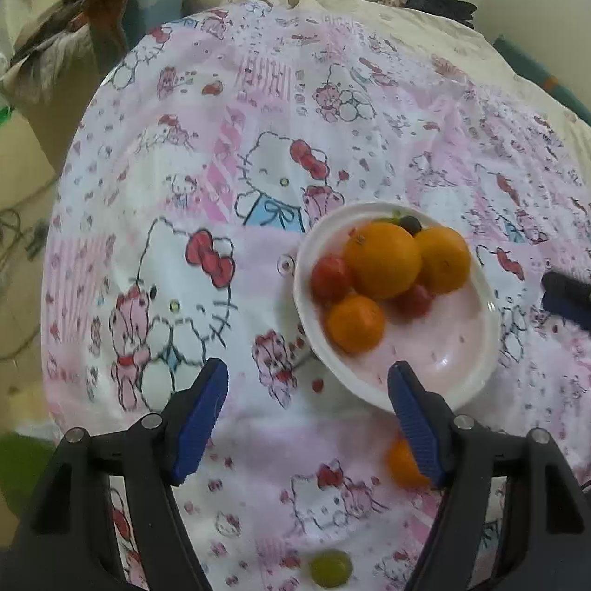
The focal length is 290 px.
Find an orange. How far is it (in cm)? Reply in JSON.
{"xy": [381, 253], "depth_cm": 20.3}
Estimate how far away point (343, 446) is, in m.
0.186
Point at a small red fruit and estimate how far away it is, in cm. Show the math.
Pixel: (332, 281)
Edge pixels: (331, 254), (331, 302)
Span in pixels = 302 − 254 = 48 px
Real span ≈ 3.4 cm
Depth = focal length × real span / span in pixels = 290 × 3.4 / 48 = 20.5 cm
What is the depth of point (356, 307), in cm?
19.7
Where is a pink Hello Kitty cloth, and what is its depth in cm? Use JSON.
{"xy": [244, 121], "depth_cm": 27.8}
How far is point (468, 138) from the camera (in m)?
0.381
